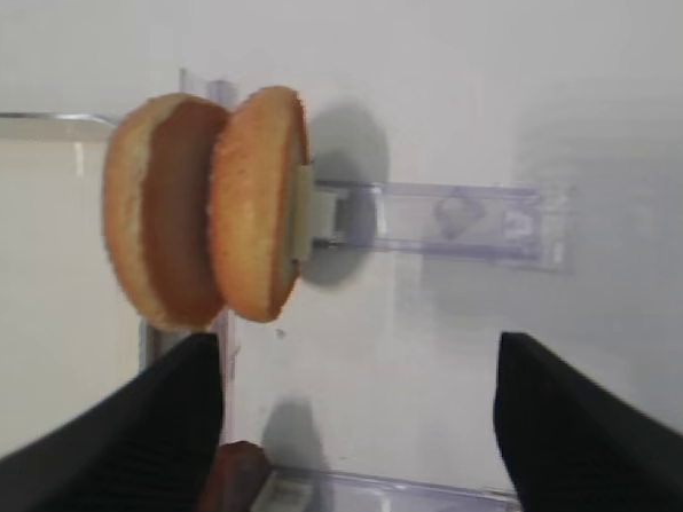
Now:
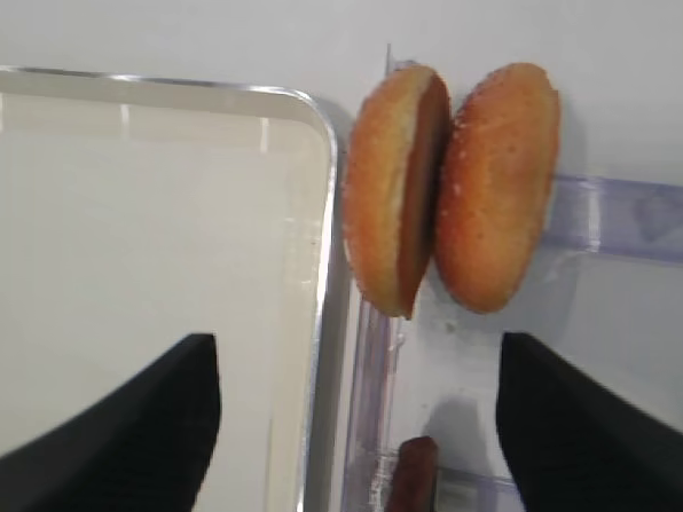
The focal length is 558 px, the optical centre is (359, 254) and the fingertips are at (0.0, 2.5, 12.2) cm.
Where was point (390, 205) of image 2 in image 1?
[129, 230]
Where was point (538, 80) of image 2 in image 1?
[277, 104]
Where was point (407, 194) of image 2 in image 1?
[147, 218]
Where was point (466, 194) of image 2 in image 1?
[213, 214]
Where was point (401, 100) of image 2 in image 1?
[135, 130]
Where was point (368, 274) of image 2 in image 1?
[132, 296]
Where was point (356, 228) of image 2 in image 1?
[111, 253]
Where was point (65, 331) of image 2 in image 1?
out of view
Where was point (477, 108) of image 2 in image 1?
[227, 131]
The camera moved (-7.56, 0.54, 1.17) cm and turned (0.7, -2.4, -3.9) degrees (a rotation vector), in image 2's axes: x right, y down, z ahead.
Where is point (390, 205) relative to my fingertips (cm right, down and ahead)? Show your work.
Match in image 1: (129, 230)
Lens distortion: small
Without the rotation = (129, 230) rotated by (-0.7, 2.4, 3.9) degrees = (158, 223)
Shift in x = 158 - 390 = -232 px
Pixels from centre = 158 - 359 = -201 px
Depth = (focal length * move right - pixels from centre * move ahead) / shift = (558 * (-7.56) - (-201) * 1.17) / (-232) = (-4218.48 - (-235.17)) / (-232) = -3983.31 / (-232) = 17.2 cm
Right of the camera = (x - centre x) * depth / focal length = (390 - 359) * 17.2 / 558 = 1.0 cm
Down from the camera = (y - centre y) * depth / focal length = (205 - 254) * 17.2 / 558 = -1.5 cm
From the fingertips = (right, down, depth) - fingertips = (1.0, -1.5, 17.2) - (0.0, 2.5, 12.2) = (1.0, -4.0, 5.0) cm
Between the fingers? no
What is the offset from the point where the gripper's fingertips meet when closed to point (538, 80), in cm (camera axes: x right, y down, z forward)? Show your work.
Match in image 1: (277, 104)
Lens distortion: small
Without the rotation = (277, 104) rotated by (-0.7, 2.4, 3.9) degrees = (311, 108)
Shift in x = 311 - 538 = -227 px
Pixels from centre = 311 - 359 = -48 px
Depth = (focal length * move right - pixels from centre * move ahead) / shift = (558 * (-7.56) - (-48) * 1.17) / (-227) = (-4218.48 - (-56.16)) / (-227) = -4162.32 / (-227) = 18.3 cm
Right of the camera = (x - centre x) * depth / focal length = (538 - 359) * 18.3 / 558 = 5.9 cm
Down from the camera = (y - centre y) * depth / focal length = (80 - 254) * 18.3 / 558 = -5.7 cm
From the fingertips = (right, down, depth) - fingertips = (5.9, -5.7, 18.3) - (0.0, 2.5, 12.2) = (5.9, -8.2, 6.1) cm
Between the fingers? no
